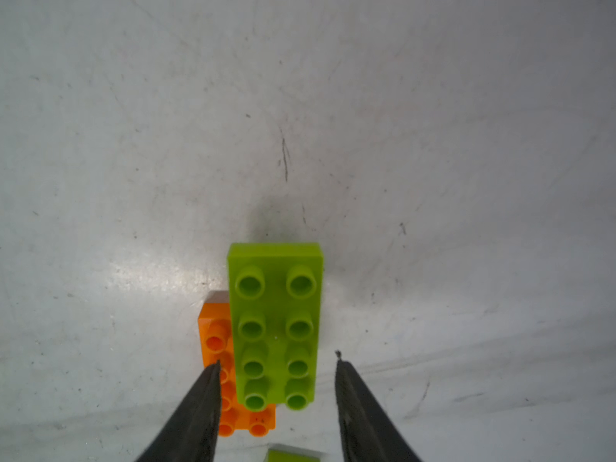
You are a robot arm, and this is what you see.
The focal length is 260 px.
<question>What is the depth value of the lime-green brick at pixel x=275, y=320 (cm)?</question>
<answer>Looks like 9.1 cm.</answer>
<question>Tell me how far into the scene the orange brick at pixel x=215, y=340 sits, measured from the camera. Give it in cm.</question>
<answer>It's about 10.2 cm away.</answer>
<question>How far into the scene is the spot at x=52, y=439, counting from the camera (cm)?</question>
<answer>The depth is 12.7 cm.</answer>
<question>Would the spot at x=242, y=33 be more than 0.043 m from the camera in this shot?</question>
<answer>Yes</answer>
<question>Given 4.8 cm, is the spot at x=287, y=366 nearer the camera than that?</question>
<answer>No</answer>
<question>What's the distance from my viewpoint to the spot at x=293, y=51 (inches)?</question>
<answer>Around 3.3 in.</answer>
